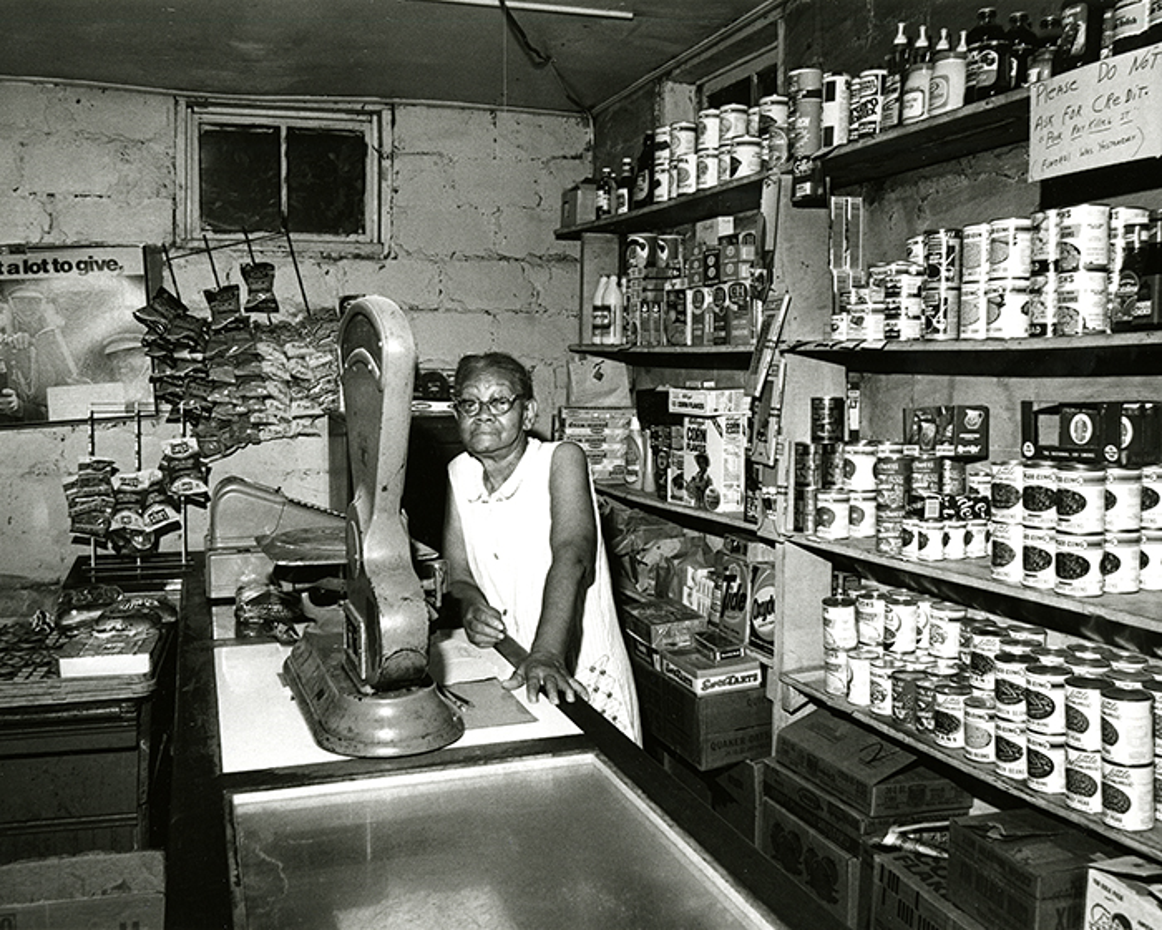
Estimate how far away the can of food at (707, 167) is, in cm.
386.3
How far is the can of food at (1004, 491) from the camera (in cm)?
255.5
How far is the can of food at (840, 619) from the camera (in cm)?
307.2
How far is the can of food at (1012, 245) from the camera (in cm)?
254.3
